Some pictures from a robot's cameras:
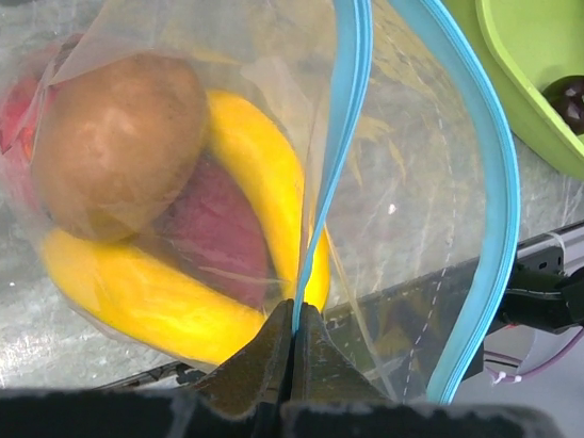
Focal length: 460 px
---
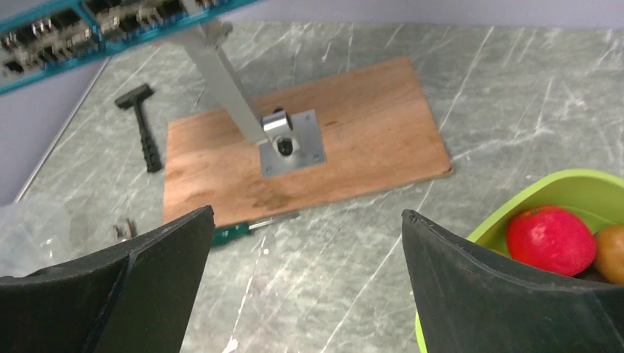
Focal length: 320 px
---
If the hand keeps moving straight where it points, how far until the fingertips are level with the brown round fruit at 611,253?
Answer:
approx. 0.063 m
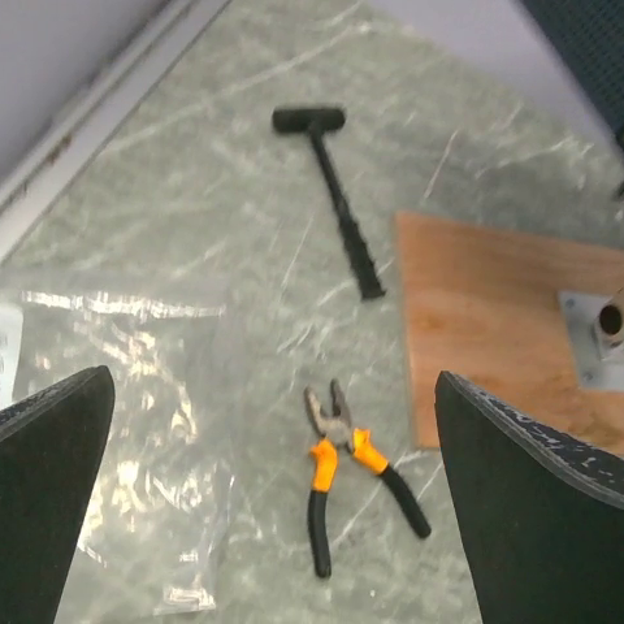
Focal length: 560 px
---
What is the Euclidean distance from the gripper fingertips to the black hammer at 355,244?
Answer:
approx. 0.370 m
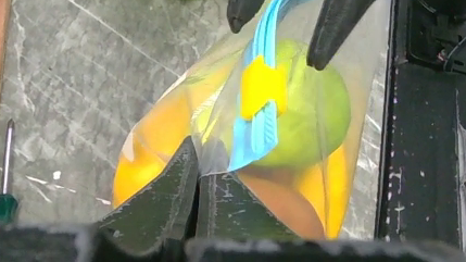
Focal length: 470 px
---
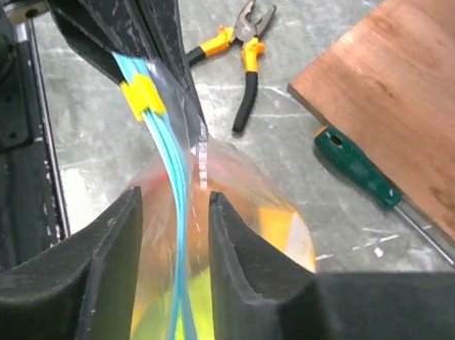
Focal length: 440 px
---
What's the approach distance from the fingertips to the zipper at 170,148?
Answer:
approx. 0.023 m
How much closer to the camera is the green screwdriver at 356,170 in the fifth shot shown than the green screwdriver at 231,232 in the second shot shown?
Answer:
0.089 m
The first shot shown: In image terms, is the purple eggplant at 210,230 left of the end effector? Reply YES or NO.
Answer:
YES
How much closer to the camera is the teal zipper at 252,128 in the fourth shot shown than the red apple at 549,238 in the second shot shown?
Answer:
0.194 m
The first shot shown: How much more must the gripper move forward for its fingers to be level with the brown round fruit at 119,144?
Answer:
approx. 0.064 m
